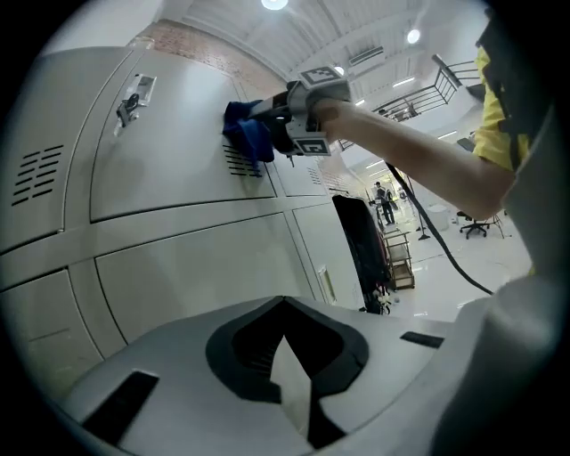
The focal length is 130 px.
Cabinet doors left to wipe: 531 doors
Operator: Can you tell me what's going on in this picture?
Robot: A person's outstretched arm is using a hand-held gripper to hold a blue cloth against grey metal cabinets in a large indoor room.
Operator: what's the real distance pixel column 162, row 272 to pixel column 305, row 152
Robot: 0.259 m
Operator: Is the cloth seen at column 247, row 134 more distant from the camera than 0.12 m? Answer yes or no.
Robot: Yes
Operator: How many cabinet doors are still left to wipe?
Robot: There are 531 doors left to wipe.
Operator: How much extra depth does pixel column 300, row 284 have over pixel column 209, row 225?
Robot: 0.088 m
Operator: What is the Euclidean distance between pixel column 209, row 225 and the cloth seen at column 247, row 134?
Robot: 0.173 m
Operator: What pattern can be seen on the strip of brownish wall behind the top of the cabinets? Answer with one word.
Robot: Brick
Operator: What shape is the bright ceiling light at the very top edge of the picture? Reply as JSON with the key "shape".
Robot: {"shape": "round"}
